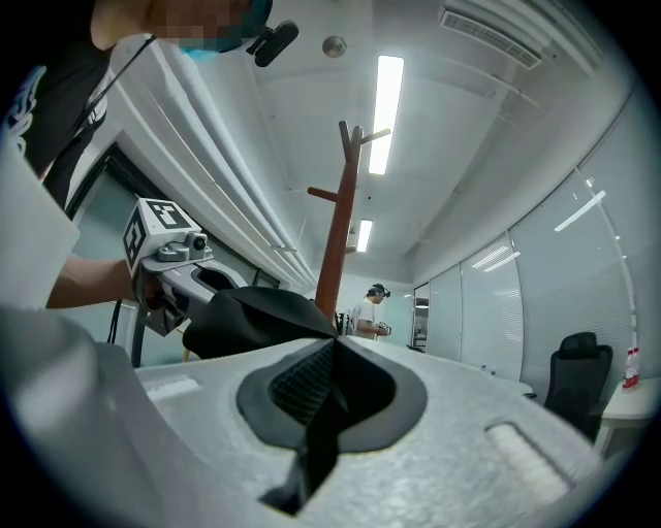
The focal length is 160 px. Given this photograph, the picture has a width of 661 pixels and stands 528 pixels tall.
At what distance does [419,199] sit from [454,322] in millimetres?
2275

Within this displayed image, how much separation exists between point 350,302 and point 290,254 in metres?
2.422

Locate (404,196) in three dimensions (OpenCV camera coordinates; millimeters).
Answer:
(1301, -1176, 2631)

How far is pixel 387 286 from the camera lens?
4.347 meters

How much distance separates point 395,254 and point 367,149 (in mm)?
3409

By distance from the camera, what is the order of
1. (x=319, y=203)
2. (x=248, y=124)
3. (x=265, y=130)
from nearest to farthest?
(x=248, y=124) < (x=265, y=130) < (x=319, y=203)

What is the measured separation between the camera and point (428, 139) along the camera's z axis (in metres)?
1.590

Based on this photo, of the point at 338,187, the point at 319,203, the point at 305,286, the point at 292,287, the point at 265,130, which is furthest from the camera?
the point at 305,286

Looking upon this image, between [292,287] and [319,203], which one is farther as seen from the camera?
[292,287]

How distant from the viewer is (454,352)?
1899 mm

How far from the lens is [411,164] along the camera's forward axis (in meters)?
2.011

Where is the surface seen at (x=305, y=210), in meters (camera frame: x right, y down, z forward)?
(-0.648, -1.104, 3.389)

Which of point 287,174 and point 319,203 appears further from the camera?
point 319,203

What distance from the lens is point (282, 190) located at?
8.183 feet

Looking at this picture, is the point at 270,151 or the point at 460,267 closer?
the point at 270,151

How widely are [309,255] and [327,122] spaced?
11.132ft

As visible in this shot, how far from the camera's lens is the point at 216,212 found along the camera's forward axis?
4.522ft

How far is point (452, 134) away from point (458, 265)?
2.096 m

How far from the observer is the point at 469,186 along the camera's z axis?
206.5 centimetres

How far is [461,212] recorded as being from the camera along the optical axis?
2.344m

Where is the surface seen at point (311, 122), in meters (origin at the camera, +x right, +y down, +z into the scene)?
(-0.291, -1.774, 1.611)

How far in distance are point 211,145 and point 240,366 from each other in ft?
4.603

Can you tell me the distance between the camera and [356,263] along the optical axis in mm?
4643
